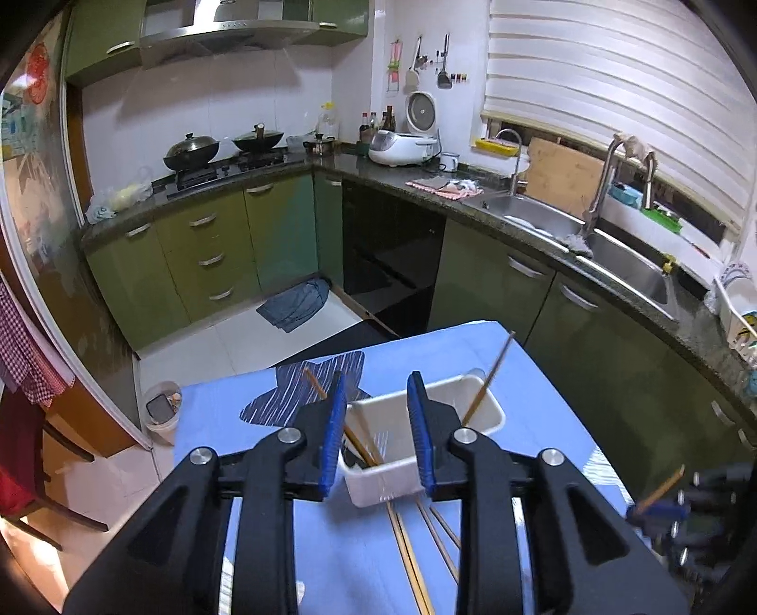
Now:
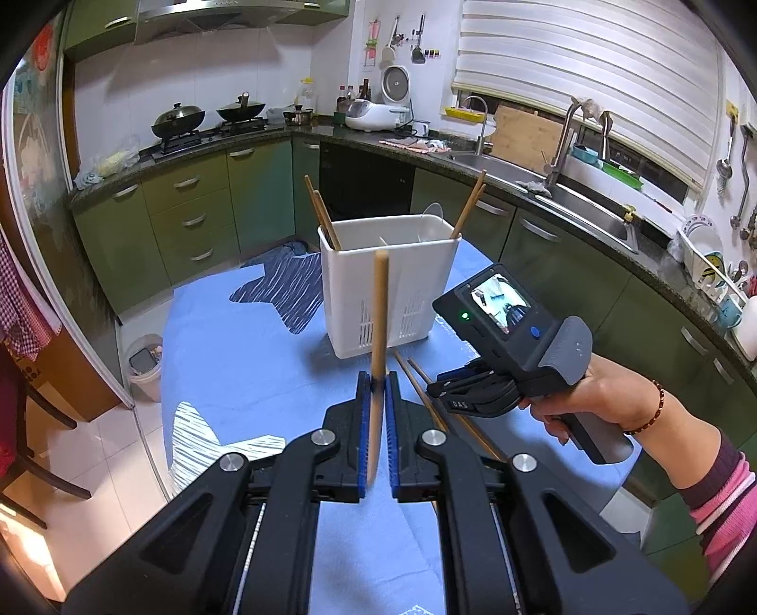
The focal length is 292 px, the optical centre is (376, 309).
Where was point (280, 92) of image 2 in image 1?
[300, 117]
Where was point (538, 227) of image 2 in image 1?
[578, 295]
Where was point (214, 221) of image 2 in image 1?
[232, 260]
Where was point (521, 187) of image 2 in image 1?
[561, 245]
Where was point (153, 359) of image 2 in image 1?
[170, 407]
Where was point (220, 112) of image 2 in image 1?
[236, 143]
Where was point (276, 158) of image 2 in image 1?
[297, 192]
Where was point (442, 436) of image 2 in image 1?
on the gripper
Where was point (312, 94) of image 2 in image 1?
[333, 121]
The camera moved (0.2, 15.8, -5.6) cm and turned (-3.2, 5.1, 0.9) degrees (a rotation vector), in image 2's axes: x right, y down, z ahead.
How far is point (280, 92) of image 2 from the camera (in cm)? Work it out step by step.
In image 1: (300, 117)
Lens distortion: too large to triangulate
Estimated depth ≈ 158.0 cm
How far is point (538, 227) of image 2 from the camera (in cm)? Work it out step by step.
In image 1: (578, 295)
Lens distortion: too large to triangulate
Estimated depth ≈ 73.6 cm
